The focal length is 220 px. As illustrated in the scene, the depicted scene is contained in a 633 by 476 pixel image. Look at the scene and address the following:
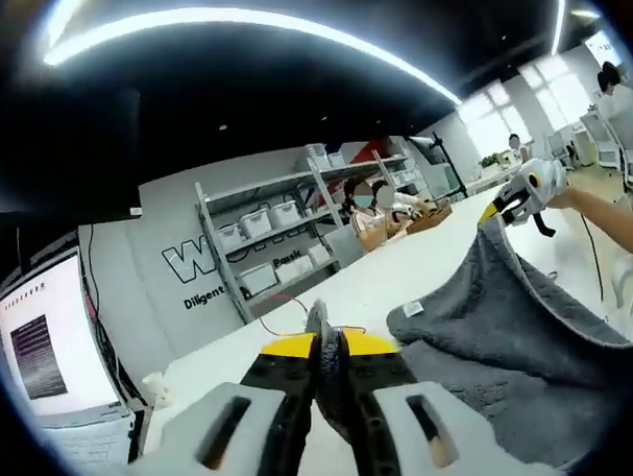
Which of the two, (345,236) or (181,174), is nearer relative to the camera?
(345,236)

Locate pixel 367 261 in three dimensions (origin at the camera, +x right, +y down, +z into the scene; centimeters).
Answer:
(28.6, 13.2, 120.8)

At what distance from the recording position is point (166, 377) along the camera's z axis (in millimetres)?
565

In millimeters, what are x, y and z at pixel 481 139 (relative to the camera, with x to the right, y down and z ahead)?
(4062, -2445, 3906)

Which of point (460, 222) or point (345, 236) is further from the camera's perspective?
point (345, 236)

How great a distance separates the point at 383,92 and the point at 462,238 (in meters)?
3.319

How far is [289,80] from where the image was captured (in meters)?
2.005

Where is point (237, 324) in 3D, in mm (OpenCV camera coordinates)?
(-978, 1052, 2434)

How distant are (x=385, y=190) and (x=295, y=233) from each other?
1519mm

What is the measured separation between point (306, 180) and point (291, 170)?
0.579 m

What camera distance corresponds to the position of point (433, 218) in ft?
4.100

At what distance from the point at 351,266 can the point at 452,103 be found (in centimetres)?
548.6

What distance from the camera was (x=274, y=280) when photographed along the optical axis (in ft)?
8.067

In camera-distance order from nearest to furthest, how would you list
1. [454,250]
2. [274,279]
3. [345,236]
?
[454,250]
[345,236]
[274,279]

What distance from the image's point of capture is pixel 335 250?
1.890m

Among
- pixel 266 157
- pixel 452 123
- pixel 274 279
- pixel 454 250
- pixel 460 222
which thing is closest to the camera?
pixel 454 250

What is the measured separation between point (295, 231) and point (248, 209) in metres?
0.756

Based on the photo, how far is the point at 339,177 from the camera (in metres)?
3.620

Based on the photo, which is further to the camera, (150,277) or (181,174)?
(181,174)

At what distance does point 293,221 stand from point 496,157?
3511 mm

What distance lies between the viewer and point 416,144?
1818 millimetres

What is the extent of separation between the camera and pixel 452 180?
73.18 inches

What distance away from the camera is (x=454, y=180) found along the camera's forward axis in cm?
185.1
